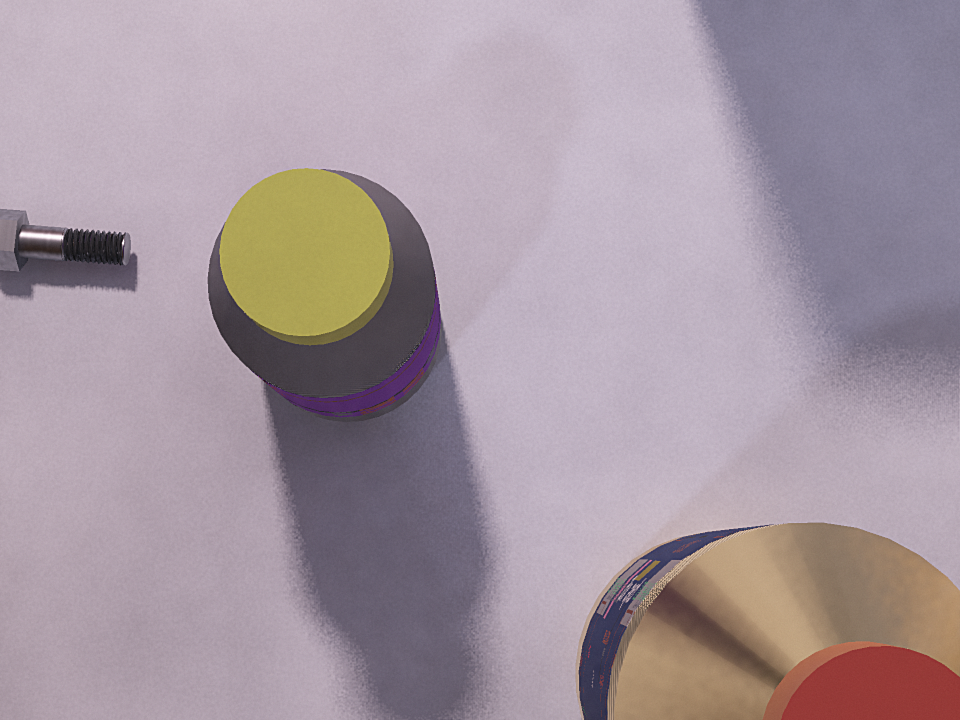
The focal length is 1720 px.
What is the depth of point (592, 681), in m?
0.34
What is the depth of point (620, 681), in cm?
28.3
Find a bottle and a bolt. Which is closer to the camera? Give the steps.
Bottle: at (327, 293), depth ≈ 30.3 cm
Bolt: at (56, 243), depth ≈ 39.7 cm
Depths: 30.3 < 39.7
Closer: bottle
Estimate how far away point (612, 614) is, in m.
0.34
